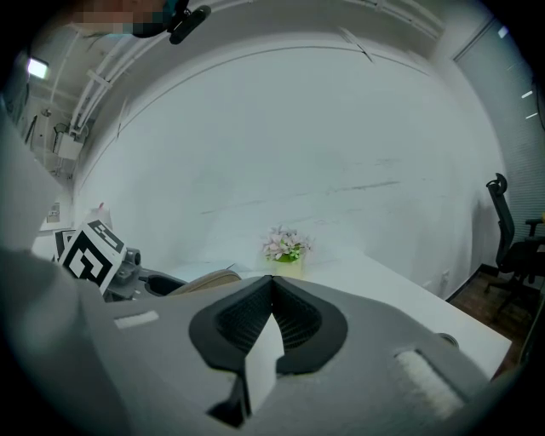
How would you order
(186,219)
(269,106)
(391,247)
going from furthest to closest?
(186,219)
(269,106)
(391,247)

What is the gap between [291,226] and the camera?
1.777 ft

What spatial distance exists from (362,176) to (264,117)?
0.536 metres

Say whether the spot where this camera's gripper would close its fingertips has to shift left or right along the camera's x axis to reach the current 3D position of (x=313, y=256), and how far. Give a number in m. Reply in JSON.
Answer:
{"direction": "right", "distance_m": 0.186}

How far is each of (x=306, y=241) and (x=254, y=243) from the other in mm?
241

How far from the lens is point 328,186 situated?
1.690 feet

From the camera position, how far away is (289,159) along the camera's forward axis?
53.2 cm

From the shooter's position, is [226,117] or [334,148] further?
[226,117]

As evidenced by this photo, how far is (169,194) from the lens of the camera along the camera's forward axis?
0.624 m

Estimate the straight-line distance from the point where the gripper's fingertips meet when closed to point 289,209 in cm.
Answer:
44.9

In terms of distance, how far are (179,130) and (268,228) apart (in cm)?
80.0

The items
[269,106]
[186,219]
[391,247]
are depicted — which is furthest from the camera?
[186,219]

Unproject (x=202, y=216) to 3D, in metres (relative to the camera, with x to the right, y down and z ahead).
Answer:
(-0.352, 0.003, 0.598)

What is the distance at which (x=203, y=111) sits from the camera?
1.887 ft

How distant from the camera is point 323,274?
433mm

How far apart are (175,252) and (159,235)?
0.553 feet

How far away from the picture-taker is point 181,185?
0.609m

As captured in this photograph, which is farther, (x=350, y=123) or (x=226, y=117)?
(x=226, y=117)

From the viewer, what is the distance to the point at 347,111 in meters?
0.480

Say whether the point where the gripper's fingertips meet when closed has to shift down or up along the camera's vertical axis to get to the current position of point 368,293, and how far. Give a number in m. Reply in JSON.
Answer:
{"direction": "down", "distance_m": 0.154}

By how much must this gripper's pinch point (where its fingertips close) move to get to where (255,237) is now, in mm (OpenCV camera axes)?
(-71, 40, 459)

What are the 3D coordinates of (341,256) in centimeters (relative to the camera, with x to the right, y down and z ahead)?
(30.5, 17.9, 51.5)

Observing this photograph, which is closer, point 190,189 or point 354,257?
point 354,257

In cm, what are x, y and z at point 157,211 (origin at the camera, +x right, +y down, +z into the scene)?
(-71.6, -2.8, 64.3)

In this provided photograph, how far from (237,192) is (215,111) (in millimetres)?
500

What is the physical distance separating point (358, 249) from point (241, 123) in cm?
81.0

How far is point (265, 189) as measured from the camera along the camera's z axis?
0.552m
